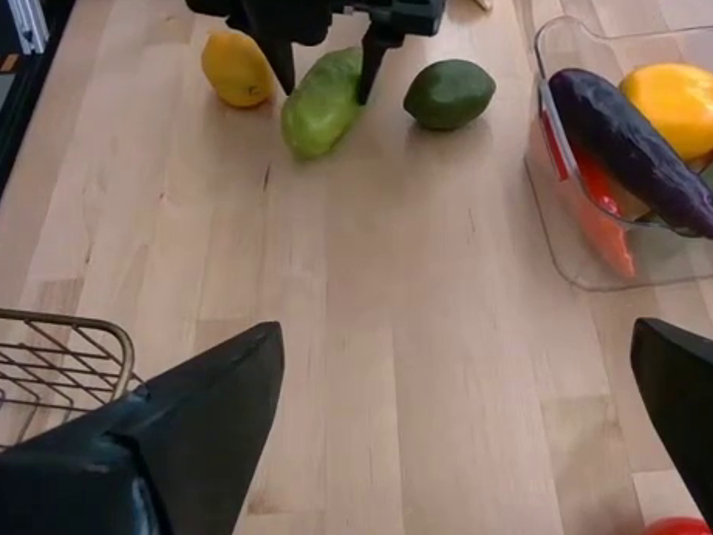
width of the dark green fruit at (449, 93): 6.5 centimeters
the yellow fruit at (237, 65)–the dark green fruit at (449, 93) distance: 18.1 centimeters
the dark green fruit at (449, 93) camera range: 39.6 centimeters
